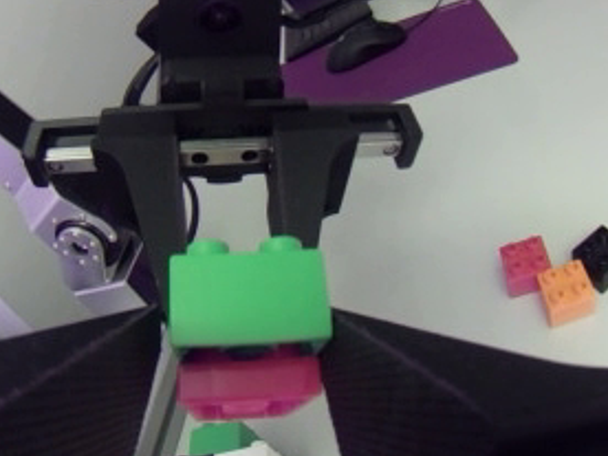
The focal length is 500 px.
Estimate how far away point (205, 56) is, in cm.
18.8
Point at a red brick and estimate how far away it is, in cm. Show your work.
Pixel: (250, 386)
Edge pixels: (176, 385), (320, 381)
Span in pixels = √((320 − 176)² + (385 − 381)²) = 144 px
Physical span ≈ 3.1 cm
Depth = focal length × physical span ÷ span in pixels = 500 × 3.1 ÷ 144 = 10.8 cm
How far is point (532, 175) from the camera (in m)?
0.361
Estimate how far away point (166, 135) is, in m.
0.178
